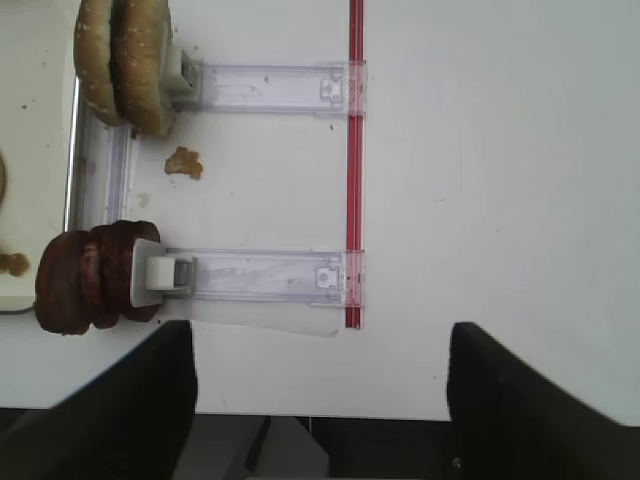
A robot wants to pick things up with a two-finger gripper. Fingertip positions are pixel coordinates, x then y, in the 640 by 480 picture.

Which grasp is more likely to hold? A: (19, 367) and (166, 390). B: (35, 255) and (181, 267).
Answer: B

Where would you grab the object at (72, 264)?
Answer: [[44, 243], [167, 304]]

